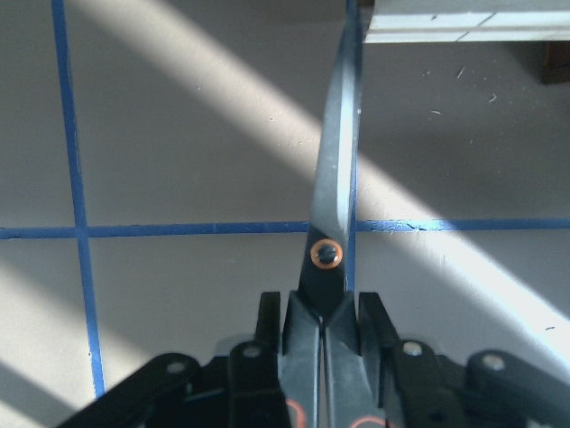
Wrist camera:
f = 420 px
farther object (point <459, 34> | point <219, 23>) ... point <219, 23>
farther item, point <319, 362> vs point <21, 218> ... point <21, 218>
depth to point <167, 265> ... 0.37 meters
